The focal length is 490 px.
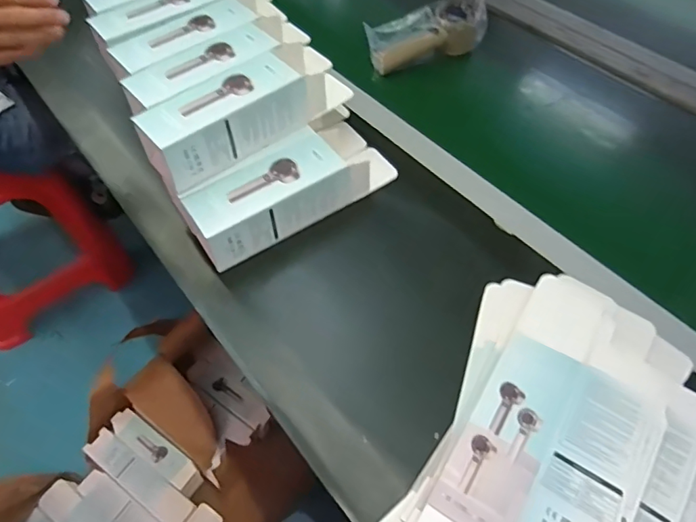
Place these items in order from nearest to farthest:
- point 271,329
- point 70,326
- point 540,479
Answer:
1. point 540,479
2. point 271,329
3. point 70,326

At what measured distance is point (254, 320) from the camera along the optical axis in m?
0.48

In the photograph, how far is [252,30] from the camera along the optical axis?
0.54 meters

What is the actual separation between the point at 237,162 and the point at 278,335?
180 millimetres

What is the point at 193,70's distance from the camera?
0.49 metres

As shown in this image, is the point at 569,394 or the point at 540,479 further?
the point at 569,394

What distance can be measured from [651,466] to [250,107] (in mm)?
449

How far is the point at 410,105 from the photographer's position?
0.80 metres

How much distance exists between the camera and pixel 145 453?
1038 millimetres

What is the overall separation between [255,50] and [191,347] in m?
0.79

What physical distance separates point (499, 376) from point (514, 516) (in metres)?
0.10

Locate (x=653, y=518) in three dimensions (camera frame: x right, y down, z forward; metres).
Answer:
(0.216, 0.182, 0.363)

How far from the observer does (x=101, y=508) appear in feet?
3.17

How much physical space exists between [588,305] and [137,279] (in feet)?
3.89

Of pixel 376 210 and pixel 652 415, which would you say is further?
pixel 376 210

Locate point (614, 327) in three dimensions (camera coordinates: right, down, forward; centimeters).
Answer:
(23.1, 5.7, 44.0)

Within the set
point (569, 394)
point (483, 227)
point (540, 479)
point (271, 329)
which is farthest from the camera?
point (483, 227)

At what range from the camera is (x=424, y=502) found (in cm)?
36.0

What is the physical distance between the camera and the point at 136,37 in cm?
53.5

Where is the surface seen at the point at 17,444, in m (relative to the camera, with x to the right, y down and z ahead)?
(-0.862, 0.477, 1.274)

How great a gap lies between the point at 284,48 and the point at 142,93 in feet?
0.53

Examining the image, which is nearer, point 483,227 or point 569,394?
point 569,394

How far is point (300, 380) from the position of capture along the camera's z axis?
465mm
